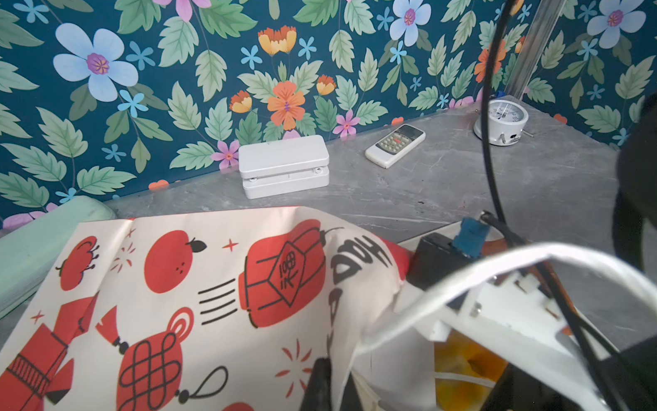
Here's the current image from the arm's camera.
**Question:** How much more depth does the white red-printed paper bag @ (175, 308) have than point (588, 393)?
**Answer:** about 3.8 inches

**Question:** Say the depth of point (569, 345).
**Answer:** about 4.5 inches

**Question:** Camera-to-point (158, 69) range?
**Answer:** about 16.3 inches

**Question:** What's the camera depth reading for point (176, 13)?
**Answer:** about 15.3 inches

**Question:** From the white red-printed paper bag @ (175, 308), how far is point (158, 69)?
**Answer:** about 14.1 inches

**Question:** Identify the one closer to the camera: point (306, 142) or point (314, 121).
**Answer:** point (306, 142)

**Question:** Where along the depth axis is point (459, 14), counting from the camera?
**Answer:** about 21.9 inches

